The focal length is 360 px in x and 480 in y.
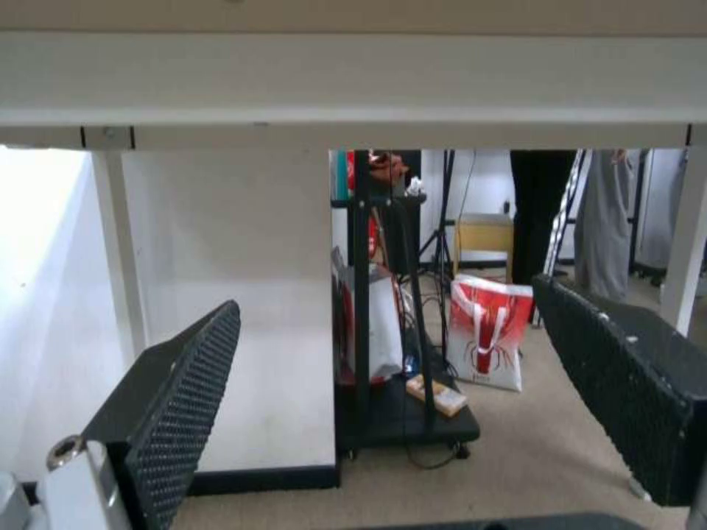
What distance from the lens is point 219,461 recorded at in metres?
0.940

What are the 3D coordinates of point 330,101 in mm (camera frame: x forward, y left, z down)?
(271, 19, -96)

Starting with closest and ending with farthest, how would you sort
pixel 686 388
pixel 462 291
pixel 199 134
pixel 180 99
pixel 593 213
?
1. pixel 686 388
2. pixel 180 99
3. pixel 199 134
4. pixel 462 291
5. pixel 593 213

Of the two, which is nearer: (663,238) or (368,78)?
(368,78)

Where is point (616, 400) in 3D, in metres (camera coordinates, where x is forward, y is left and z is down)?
(0.083, -0.060, 0.022)

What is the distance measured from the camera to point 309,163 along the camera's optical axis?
82.8 centimetres

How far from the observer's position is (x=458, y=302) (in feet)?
4.609

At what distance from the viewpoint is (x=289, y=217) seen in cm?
84.1

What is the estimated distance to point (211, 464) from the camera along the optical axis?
36.97 inches

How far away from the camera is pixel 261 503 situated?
0.907m

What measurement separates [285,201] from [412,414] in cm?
62.6

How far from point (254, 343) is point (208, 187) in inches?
11.74

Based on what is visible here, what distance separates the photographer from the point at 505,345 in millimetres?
1342

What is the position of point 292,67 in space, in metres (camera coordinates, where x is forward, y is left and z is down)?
(0.265, 0.047, -0.113)

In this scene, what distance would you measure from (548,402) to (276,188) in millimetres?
1131

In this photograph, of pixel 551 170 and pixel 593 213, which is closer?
pixel 551 170

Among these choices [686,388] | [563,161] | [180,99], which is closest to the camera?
[686,388]

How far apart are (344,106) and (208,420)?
8.45 inches

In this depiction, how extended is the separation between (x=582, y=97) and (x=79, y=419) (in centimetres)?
113.7

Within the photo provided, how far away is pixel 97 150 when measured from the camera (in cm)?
64.9

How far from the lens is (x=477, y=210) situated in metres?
2.961

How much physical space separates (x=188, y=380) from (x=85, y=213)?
3.049ft

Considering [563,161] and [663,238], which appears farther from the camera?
[663,238]
